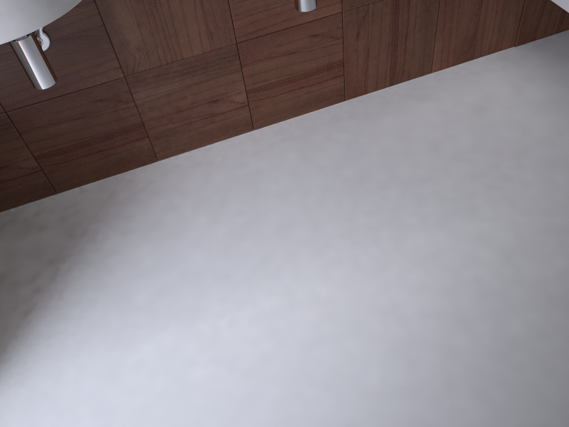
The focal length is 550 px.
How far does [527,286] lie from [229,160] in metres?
0.90

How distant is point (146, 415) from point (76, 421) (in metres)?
0.16

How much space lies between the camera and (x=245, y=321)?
4.34ft

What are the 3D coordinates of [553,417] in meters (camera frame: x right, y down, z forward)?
(0.54, 0.41, 1.11)

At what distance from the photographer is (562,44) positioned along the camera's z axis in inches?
73.9

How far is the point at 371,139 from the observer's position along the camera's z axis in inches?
66.1

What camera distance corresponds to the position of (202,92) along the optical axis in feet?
5.22

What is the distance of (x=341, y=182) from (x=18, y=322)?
931 mm

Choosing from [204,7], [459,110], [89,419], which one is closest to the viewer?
[89,419]

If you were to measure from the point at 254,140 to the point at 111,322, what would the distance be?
0.71 meters

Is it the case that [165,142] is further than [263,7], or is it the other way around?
[165,142]

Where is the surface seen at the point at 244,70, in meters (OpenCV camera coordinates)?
(-0.12, -0.41, 1.59)

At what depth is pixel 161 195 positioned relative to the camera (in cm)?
162

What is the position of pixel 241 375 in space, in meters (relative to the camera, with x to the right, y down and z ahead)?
(-0.10, 0.36, 1.23)

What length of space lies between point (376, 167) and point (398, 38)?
424 millimetres

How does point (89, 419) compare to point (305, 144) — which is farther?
point (305, 144)

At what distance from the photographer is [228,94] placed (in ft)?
5.34

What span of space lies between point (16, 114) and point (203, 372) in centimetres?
83

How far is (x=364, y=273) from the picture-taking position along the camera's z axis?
4.50 feet

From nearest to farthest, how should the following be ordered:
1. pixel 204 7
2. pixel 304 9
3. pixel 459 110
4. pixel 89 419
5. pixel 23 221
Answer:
pixel 89 419 → pixel 304 9 → pixel 204 7 → pixel 23 221 → pixel 459 110

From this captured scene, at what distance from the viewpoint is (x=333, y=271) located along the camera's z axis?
139 centimetres

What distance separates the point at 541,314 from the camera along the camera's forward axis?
125 centimetres

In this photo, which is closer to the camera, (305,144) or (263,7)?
(263,7)
